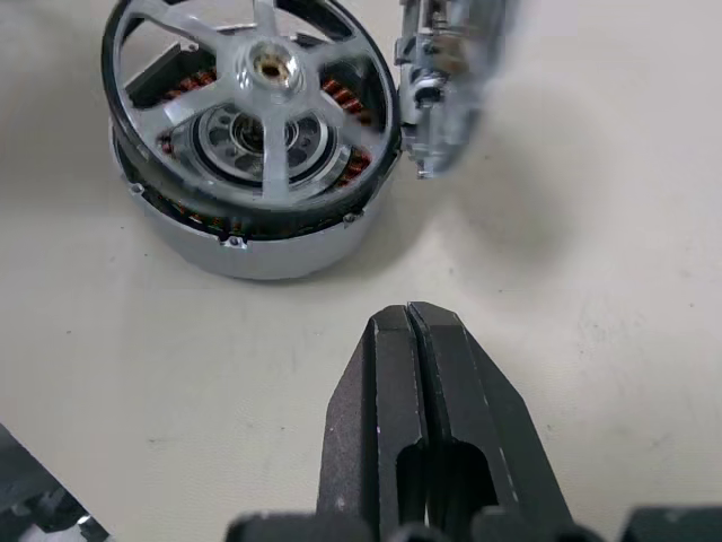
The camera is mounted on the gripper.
the housing located at (266,243) camera range (cm) = 13.0
the rotor located at (254,90) depth from viewpoint (cm) = 12.5
the spot at (598,364) to the rotor located at (254,90) dist (cm) = 14.6
farther of the spot at (124,138) and the spot at (598,364) = spot at (598,364)
sensor-to-spot at (262,47) distance (cm) = 12.5
the spot at (392,320) depth value (cm) = 8.3
